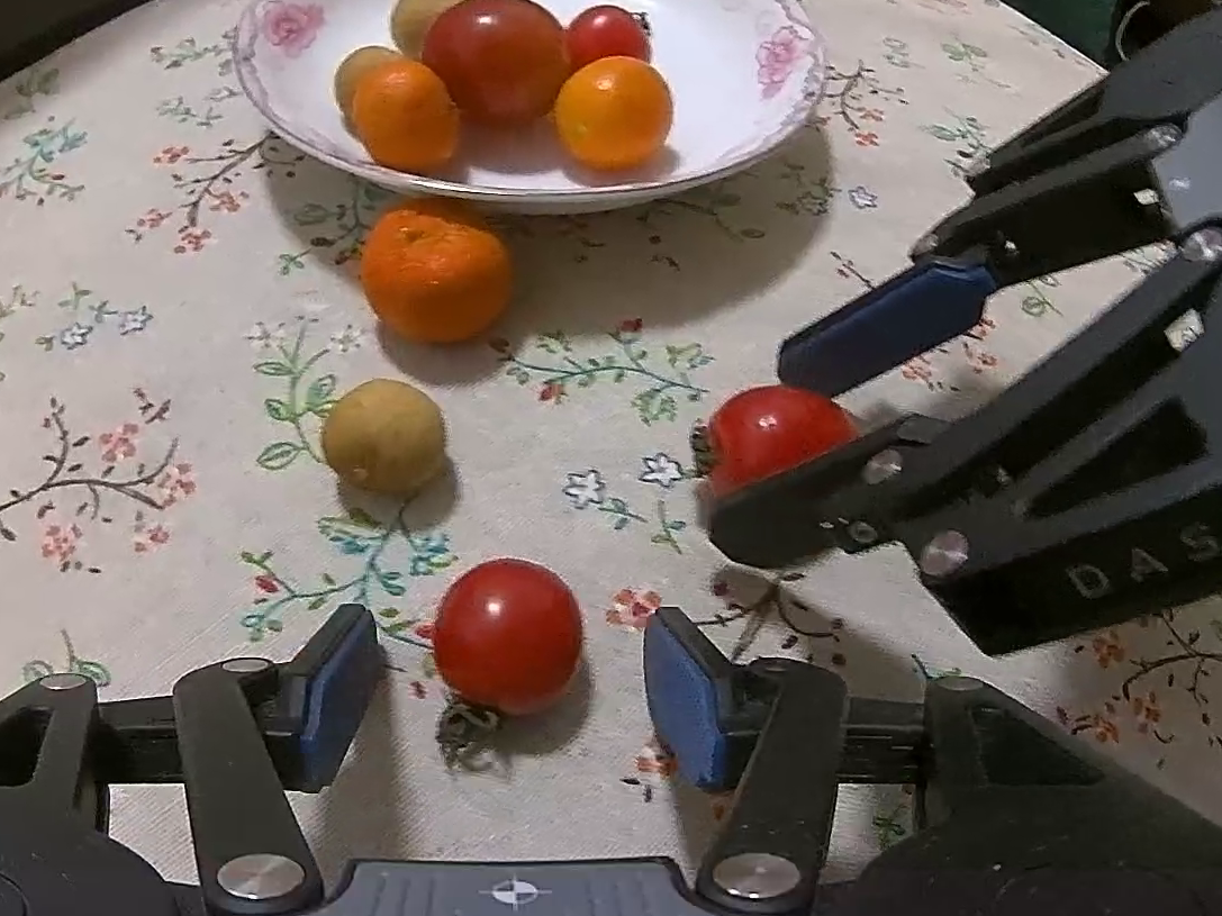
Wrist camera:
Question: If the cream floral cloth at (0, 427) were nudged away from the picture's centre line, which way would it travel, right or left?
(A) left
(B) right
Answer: A

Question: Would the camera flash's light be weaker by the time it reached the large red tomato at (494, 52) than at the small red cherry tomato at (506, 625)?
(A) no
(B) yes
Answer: B

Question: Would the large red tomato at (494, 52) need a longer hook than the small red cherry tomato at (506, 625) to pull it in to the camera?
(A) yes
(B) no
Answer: A

